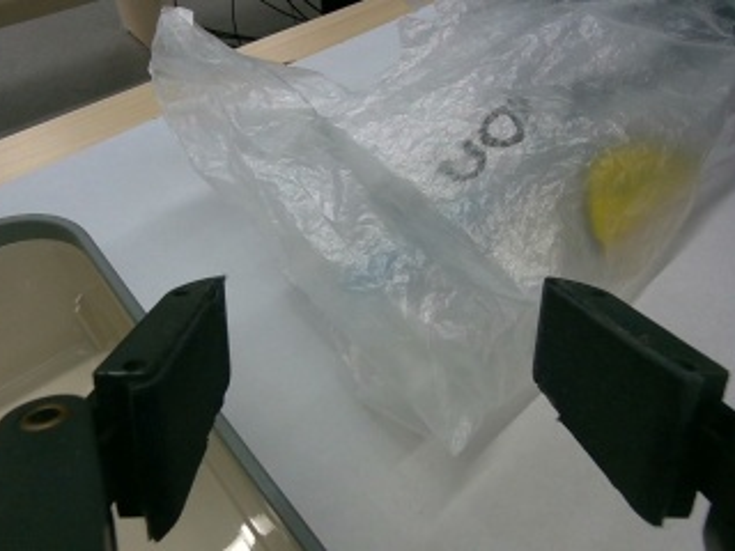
depth order the spot at (49, 322) vs the spot at (157, 207) - farther	The spot at (157, 207)
closer one (the spot at (322, 184), the spot at (614, 221))	The spot at (322, 184)
distance camera to the spot at (194, 223)	32.8 cm
direct distance the spot at (194, 223)–the spot at (322, 184)	12.4 cm
sensor-to-spot at (343, 407) distance	24.8 cm
camera depth of the spot at (669, 221)	31.7 cm
line length the spot at (614, 221) to the spot at (157, 207)	28.8 cm
